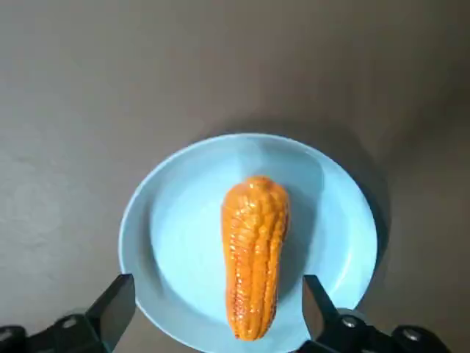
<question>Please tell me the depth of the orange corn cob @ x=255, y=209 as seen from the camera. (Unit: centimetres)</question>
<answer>Around 16.1 cm.</answer>
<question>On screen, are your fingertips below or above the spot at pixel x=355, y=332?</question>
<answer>Above.</answer>
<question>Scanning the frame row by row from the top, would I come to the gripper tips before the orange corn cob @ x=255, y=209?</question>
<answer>No.</answer>
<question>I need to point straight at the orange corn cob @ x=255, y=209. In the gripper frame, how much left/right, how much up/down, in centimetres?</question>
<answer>Right by 1.9 cm and up by 3.6 cm.</answer>
